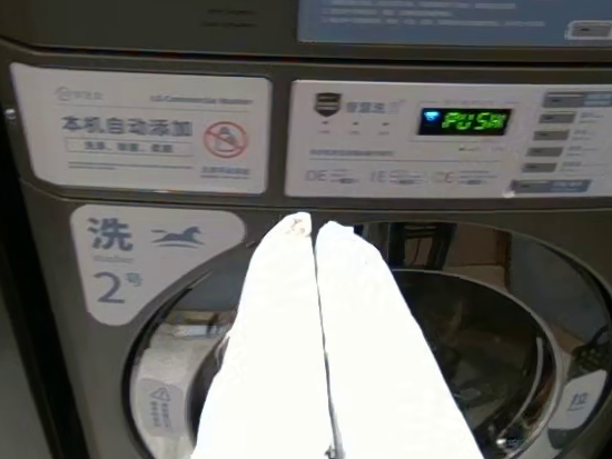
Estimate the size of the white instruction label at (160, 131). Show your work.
Physical size ≈ 19.1 cm
Endpoints: (22, 123), (268, 138)
Size in pixels = √((268 - 22)² + (138 - 123)²) = 246 px
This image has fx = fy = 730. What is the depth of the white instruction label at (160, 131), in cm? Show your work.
Distance from the camera = focal length · physical size / size in pixels = 730 · 19.1 / 246 = 56.7 cm
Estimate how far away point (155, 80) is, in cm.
52.9
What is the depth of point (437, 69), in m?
0.522
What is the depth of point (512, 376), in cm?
80.2
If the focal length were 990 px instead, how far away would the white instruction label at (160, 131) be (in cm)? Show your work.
Distance from the camera = focal length · physical size / size in pixels = 990 · 19.1 / 246 = 76.9 cm
